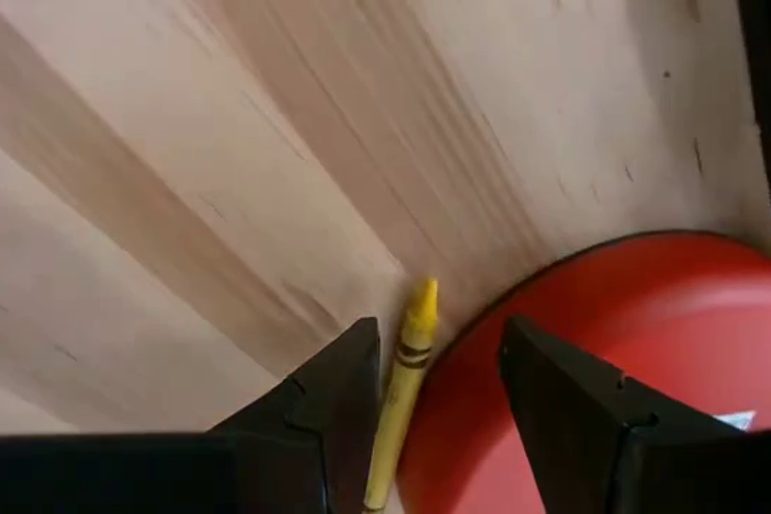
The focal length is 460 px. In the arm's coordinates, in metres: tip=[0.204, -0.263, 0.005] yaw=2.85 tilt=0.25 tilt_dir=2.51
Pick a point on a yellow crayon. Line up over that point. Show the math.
Yellow crayon: at (417, 334)
Going straight down, the gripper lands at: (433, 303)
Offset right in the picture ≈ -0.005 m
Offset up in the picture ≈ -0.009 m
Picture right, in the arm's axes = (cos(yaw), sin(yaw)) = (cos(2.85), sin(2.85)) = (-0.958, 0.287)
Picture up, in the arm's axes = (-sin(yaw), cos(yaw)) = (-0.287, -0.958)
Move = offset right × picture right + offset up × picture up = -0.005 × (-0.958, 0.287) + (-0.009) × (-0.287, -0.958) = (0.007, 0.007) m
Target = tip + move = (0.204, -0.263) + (0.007, 0.007) = (0.211, -0.256) m
Length of the move = √(0.007² + 0.007²) = 0.010 m
Lined up to begin with (within 0.02 m)? 0.010 < 0.02, so yes
